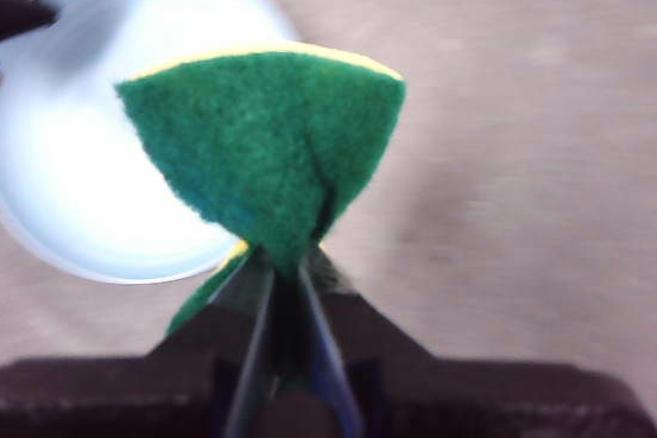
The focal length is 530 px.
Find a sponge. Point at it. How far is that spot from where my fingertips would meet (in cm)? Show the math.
Where the fingertips would meet: at (285, 255), depth: about 13.4 cm
Sponge: at (267, 138), depth: about 12.0 cm
Ahead = object depth - fingertip depth = 12.0 - 13.4 = -1.4 cm
Right of the fingertips: about -0.4 cm
Down from the fingertips: about -2.9 cm
Straight-line distance = sqrt(ahead^2 + right^2 + down^2) = sqrt((-1.4)^2 + (-0.4)^2 + (-2.9)^2) = 3.2 cm
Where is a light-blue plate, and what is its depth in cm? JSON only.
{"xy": [69, 179], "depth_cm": 36.0}
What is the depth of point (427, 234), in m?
0.345
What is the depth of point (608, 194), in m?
0.357
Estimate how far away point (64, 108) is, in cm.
37.7
